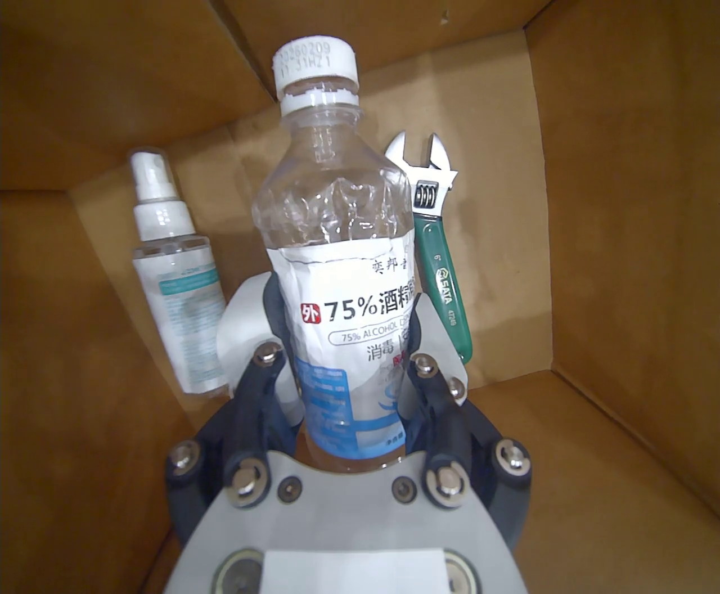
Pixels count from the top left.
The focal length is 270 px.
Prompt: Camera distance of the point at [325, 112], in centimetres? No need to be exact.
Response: 9

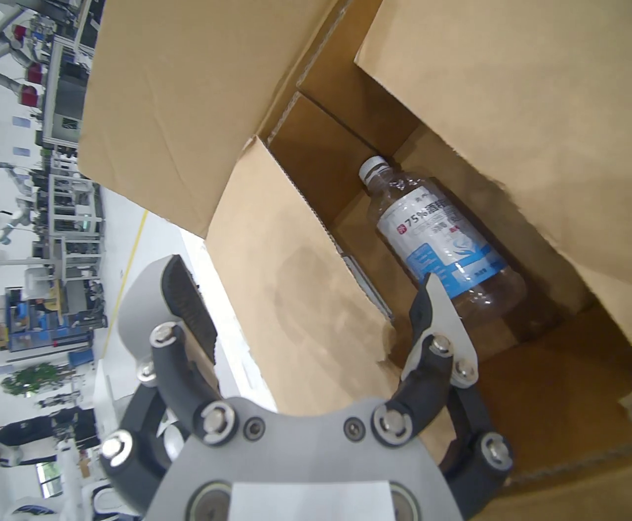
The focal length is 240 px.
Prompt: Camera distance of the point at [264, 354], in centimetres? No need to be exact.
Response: 18

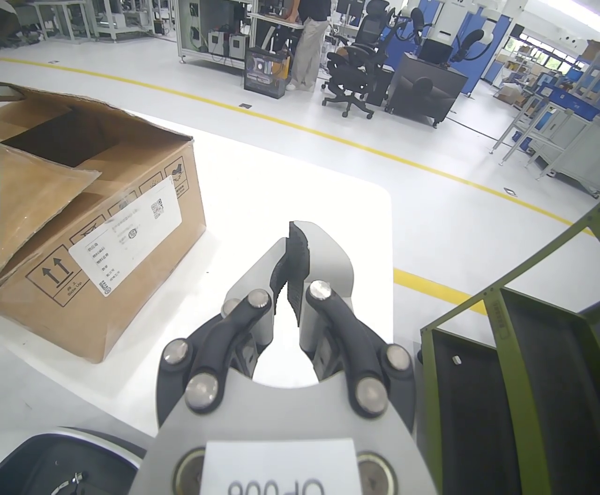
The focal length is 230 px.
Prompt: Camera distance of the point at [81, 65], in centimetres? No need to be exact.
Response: 256

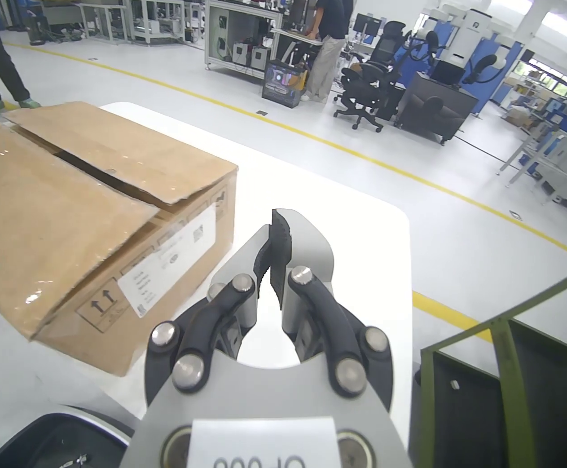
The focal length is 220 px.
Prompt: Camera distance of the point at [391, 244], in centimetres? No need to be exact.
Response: 48

